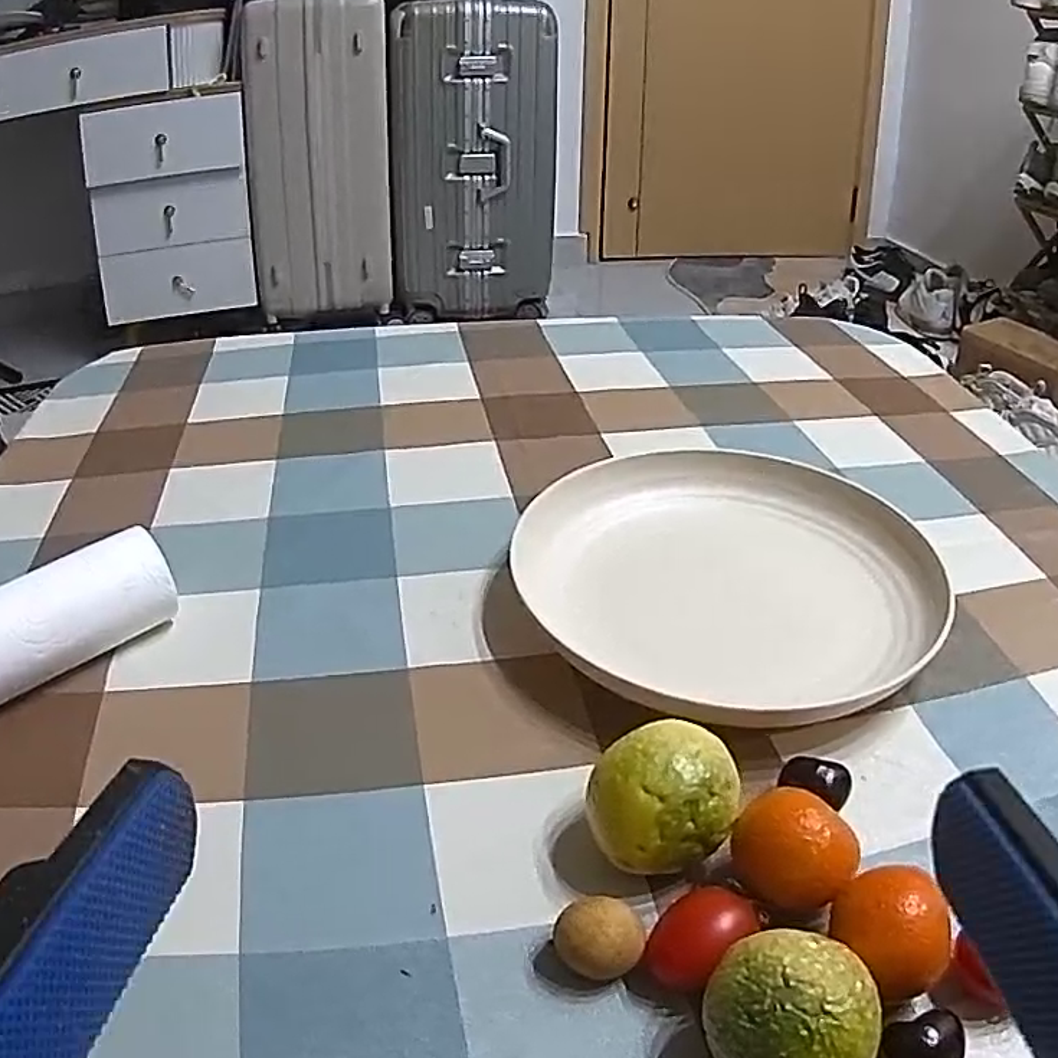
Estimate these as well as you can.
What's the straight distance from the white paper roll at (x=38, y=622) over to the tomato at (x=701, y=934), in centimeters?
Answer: My estimate is 28.0 centimeters.
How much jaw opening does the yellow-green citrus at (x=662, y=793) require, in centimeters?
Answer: Roughly 5.1 centimeters.
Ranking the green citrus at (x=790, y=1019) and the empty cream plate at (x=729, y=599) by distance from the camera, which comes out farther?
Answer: The empty cream plate sits farther back.
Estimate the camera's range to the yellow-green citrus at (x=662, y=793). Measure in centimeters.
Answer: I'd say 25.3 centimeters.
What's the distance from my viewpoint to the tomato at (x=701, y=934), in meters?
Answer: About 0.227 meters.
